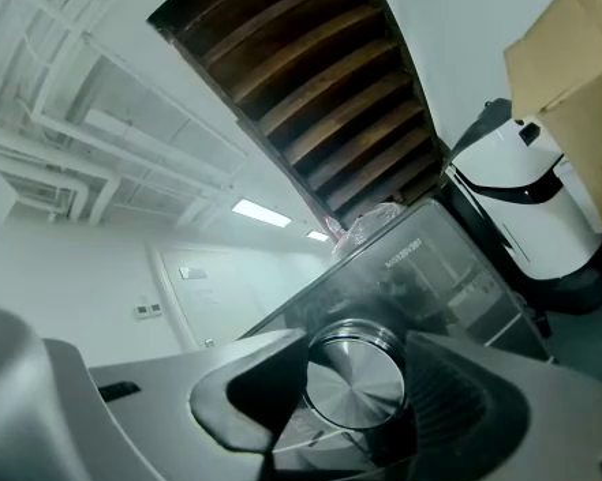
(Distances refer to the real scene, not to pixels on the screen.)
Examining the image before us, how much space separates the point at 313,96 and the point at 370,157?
0.707 m

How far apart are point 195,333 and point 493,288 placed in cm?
188.0

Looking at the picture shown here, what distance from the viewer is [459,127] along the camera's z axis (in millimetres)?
1173

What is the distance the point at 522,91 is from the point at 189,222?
265.9cm

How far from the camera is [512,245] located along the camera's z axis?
2.225 ft

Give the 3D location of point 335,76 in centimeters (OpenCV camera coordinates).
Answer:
(16.8, -106.9, 111.9)

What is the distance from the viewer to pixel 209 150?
6.090 feet

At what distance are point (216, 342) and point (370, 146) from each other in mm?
2007

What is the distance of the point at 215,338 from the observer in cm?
164.9

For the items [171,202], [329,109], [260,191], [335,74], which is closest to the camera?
[335,74]

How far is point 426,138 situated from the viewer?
1464mm

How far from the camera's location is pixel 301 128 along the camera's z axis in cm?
138.6

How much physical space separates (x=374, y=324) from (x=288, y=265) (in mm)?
3612

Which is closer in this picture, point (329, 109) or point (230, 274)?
point (329, 109)

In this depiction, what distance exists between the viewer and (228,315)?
1946 mm

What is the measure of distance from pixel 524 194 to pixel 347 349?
99.2cm

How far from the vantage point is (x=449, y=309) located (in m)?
0.093

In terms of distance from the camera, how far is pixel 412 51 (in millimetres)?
1006

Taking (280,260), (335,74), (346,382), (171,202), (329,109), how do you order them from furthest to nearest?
(280,260), (171,202), (329,109), (335,74), (346,382)

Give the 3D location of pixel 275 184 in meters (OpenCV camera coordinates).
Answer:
(-0.366, -0.753, 2.798)

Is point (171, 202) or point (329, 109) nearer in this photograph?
point (329, 109)

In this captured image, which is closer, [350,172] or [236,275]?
[350,172]

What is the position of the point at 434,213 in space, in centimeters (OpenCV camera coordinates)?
(7.8, -1.6, 10.3)
